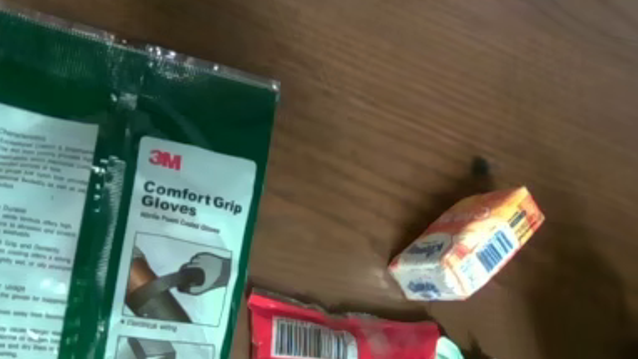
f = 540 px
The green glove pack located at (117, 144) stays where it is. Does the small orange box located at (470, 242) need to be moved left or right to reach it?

left

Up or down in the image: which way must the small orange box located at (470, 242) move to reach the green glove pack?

up

